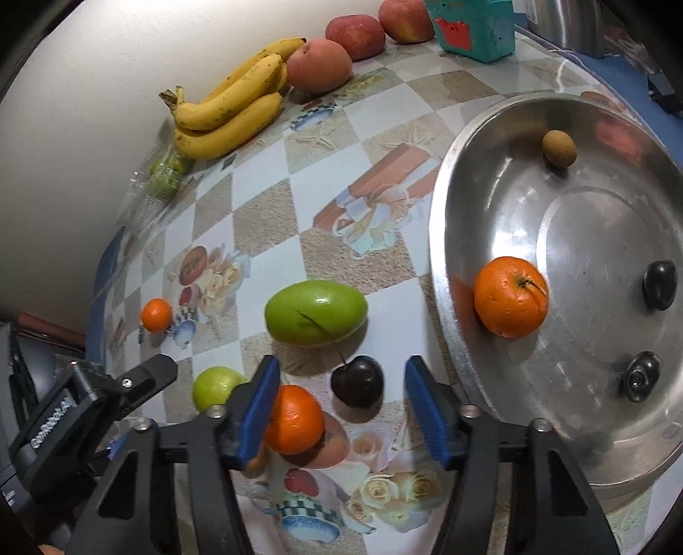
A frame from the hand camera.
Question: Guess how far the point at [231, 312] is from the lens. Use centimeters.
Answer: 19.2 centimeters

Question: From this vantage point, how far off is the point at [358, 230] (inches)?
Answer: 6.3 inches

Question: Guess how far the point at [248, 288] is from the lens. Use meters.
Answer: 0.189 meters

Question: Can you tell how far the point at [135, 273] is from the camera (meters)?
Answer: 0.306 meters

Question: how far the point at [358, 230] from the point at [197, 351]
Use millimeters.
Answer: 168 millimeters

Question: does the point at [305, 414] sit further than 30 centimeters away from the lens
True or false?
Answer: false

